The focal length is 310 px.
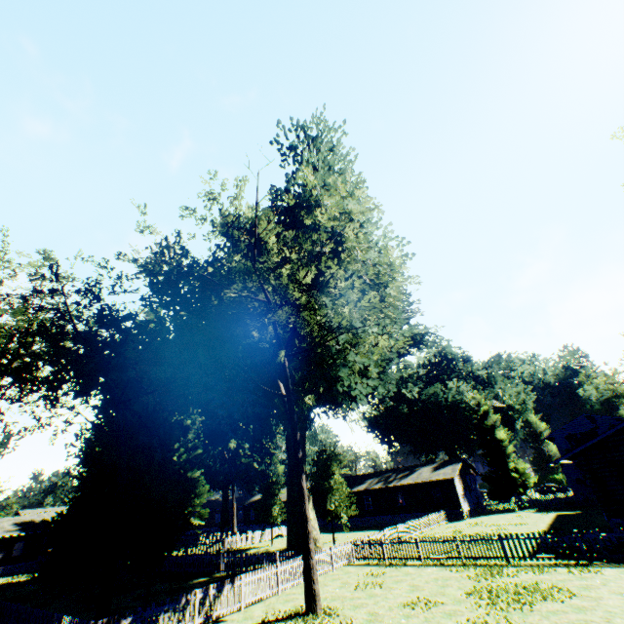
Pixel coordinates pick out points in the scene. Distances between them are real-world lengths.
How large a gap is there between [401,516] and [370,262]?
34.9m

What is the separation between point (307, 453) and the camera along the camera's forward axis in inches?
2938

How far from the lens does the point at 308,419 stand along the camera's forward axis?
61.4 ft

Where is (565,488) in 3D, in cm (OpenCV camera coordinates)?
(4269, 2974, 5244)

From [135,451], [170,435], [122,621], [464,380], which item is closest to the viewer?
[122,621]

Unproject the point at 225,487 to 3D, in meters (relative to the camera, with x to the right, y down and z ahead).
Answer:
(-17.34, 35.36, 62.69)

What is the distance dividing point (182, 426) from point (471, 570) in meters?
48.7

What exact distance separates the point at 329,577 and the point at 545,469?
7604 cm

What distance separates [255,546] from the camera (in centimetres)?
3747

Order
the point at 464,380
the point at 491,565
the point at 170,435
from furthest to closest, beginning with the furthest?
the point at 464,380
the point at 170,435
the point at 491,565

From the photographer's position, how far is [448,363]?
62.9 m

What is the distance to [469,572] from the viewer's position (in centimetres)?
1593

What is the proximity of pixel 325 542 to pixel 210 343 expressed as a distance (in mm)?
28837

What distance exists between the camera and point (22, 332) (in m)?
18.0

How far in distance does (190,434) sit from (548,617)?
53.3 metres

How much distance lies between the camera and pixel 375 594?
14.5 meters

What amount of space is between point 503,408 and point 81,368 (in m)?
64.6

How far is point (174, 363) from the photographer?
19609 mm

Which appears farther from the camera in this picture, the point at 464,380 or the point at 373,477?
the point at 464,380

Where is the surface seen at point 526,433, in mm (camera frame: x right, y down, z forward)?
(50603, 28572, 73438)

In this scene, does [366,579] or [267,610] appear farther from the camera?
[366,579]

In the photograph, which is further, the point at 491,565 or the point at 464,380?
the point at 464,380

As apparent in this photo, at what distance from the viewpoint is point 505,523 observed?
30375 millimetres
